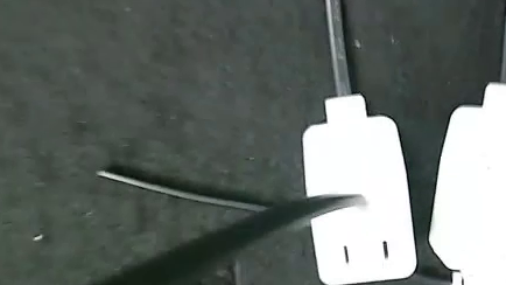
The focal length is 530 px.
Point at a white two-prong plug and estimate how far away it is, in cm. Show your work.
Location: (365, 245)
Edge pixels: (345, 97), (370, 282)
Size in the image = sqrt((370 - 345)^2 + (282 - 97)^2) = 187 px
Actual size ≈ 5.8 cm
Distance = focal length * actual size / size in the image = 530 * 5.8 / 187 = 16.4 cm
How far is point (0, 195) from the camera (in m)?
0.186
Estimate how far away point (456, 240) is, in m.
0.164
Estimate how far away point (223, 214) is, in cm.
18.2
